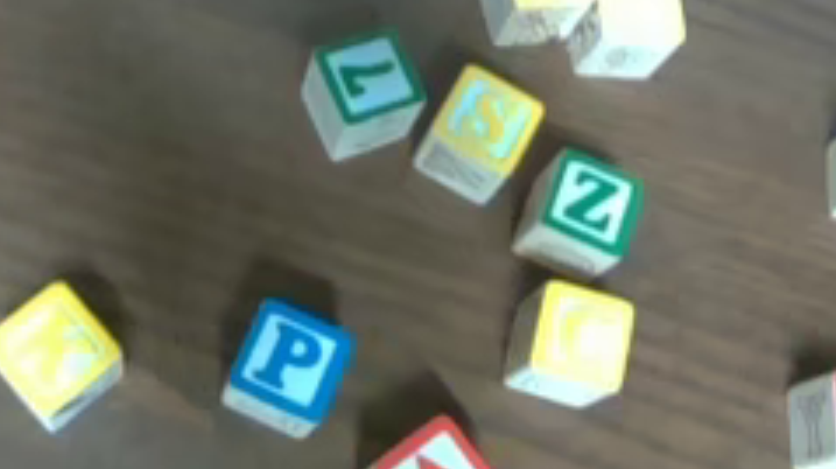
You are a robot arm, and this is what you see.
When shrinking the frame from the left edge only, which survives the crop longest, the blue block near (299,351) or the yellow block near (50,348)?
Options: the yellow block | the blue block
the blue block
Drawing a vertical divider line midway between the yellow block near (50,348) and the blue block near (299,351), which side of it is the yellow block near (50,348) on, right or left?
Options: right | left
left
